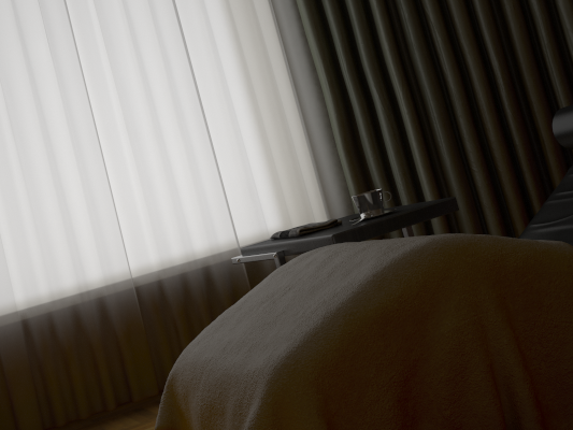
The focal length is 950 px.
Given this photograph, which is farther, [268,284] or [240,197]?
[240,197]

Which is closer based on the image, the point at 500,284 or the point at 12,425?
the point at 500,284

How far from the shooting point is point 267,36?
3.98 m

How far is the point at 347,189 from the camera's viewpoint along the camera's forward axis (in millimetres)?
4064

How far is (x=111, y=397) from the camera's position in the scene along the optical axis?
3543 millimetres

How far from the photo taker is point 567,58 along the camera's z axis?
12.3 ft

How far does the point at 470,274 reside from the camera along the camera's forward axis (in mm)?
2048

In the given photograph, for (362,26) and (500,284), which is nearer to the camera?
(500,284)

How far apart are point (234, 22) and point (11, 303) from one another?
145cm

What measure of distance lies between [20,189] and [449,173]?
1661mm

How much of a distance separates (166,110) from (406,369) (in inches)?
81.1

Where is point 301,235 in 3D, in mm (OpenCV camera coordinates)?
(45, 64, 3015)

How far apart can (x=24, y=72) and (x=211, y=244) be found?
0.99 meters

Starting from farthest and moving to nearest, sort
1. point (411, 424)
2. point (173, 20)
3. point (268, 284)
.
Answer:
point (173, 20) → point (268, 284) → point (411, 424)

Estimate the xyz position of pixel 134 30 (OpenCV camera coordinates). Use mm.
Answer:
(-600, -731, 3699)

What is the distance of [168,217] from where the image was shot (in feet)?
12.3

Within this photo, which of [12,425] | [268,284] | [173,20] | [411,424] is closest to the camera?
[411,424]

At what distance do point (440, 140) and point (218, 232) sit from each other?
3.10 ft

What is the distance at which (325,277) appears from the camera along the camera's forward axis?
2170mm

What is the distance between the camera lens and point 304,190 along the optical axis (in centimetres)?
395

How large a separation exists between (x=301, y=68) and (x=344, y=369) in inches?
90.2

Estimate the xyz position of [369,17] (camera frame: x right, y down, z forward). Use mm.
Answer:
(341, -808, 3890)

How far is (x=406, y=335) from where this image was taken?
1.98 meters
